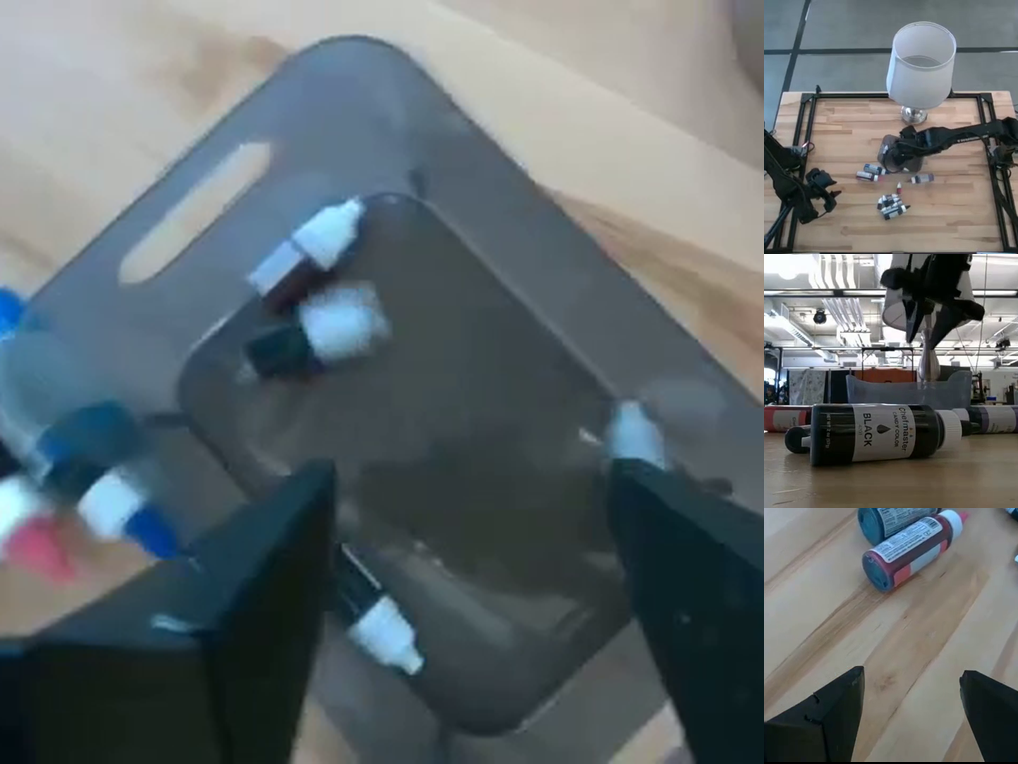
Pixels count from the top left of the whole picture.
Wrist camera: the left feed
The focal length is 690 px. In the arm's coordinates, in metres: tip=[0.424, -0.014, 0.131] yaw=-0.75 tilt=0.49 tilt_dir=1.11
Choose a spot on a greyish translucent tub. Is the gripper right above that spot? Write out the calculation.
Greyish translucent tub: pixel (480, 403)
Where the gripper would land: (512, 478)
Offset right in the picture: about -0.011 m
Offset up in the picture: about 0.027 m
Picture right, in the arm's axes = (cos(yaw), sin(yaw)) = (cos(-0.75), sin(-0.75)) = (0.732, -0.682)
Picture up, in the arm's axes = (-sin(yaw), cos(yaw)) = (0.682, 0.732)
Move = offset right * picture right + offset up * picture up = -0.011 * (0.732, -0.682) + 0.027 * (0.682, 0.732) = (0.010, 0.027) m
Goal = tip + move = (0.424, -0.014) + (0.010, 0.027) = (0.434, 0.013) m
Length of the move = sqrt(0.010^2 + 0.027^2) = 0.029 m
Lined up (within 0.02 m)? 0.029 >= 0.02, so no
